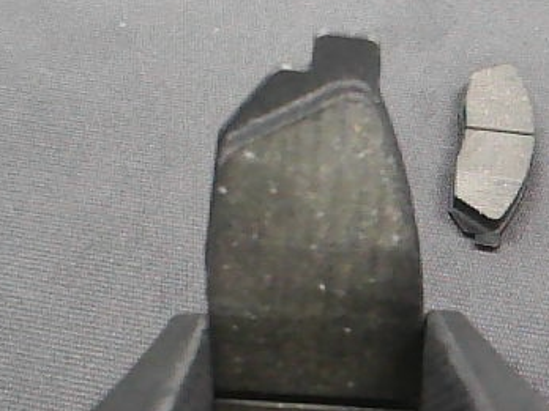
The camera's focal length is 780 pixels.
depth to the spot at pixel (463, 207) - 13.9 inches
the spot at pixel (32, 402) distance from viewpoint - 12.8 inches
depth difference (the spot at pixel (199, 219) farther than the spot at pixel (302, 93)) - 9.5 inches
distance from the spot at pixel (199, 219) to the spot at pixel (302, 93) - 9.7 inches
